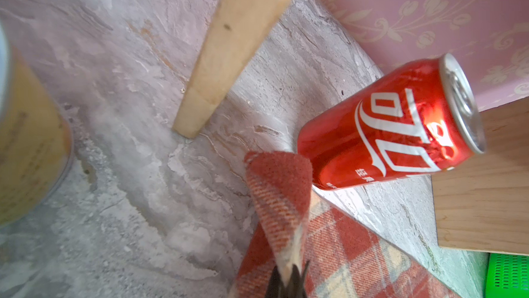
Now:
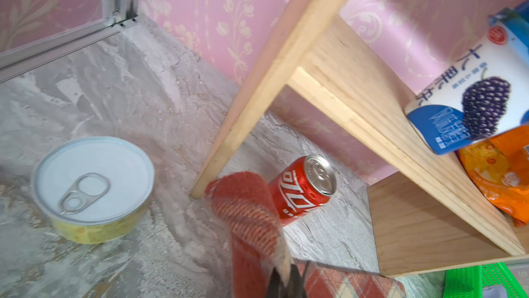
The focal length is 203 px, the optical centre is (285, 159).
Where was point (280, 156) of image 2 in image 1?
[326, 71]
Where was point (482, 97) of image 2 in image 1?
out of view
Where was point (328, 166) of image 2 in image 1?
[467, 88]
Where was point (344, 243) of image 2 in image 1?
[403, 206]
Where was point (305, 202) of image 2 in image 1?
[422, 163]
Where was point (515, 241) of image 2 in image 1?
out of view
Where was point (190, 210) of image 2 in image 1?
[177, 160]
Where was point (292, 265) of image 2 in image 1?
on the gripper
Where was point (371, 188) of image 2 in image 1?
hidden
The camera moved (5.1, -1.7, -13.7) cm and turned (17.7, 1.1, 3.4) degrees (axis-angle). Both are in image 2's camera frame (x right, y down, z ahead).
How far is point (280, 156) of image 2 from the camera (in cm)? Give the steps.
In image 1: (326, 71)
Lens distortion: small, but non-square pixels can throw off triangulation
Depth ≈ 40.1 cm
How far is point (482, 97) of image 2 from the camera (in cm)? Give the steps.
In image 1: out of view, so can't triangulate
Depth ≈ 17.6 cm
